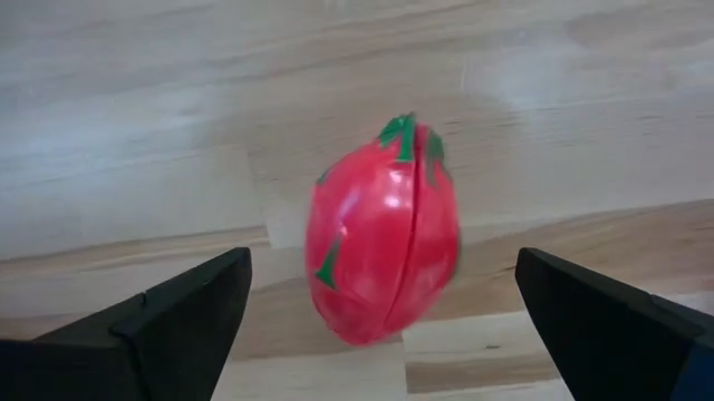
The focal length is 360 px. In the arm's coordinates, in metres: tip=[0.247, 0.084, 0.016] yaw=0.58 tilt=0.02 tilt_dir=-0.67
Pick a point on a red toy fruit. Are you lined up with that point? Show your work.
Red toy fruit: at (383, 226)
Spot straight below the gripper: (393, 266)
Error right in the picture ≈ -0.004 m
Error up in the picture ≈ 0.018 m
Picture right, in the arm's axes = (cos(yaw), sin(yaw)) = (cos(0.58), sin(0.58)) = (0.836, 0.548)
Picture up, in the arm's axes = (-sin(yaw), cos(yaw)) = (-0.548, 0.836)
Move = error right × picture right + error up × picture up = -0.004 × (0.836, 0.548) + 0.018 × (-0.548, 0.836) = (-0.013, 0.013) m
Goal = tip + move = (0.247, 0.084) + (-0.013, 0.013) = (0.234, 0.097) m
Length of the move = √((-0.013)² + 0.013²) = 0.018 m
Lined up (within 0.02 m)? 0.018 < 0.02, so yes
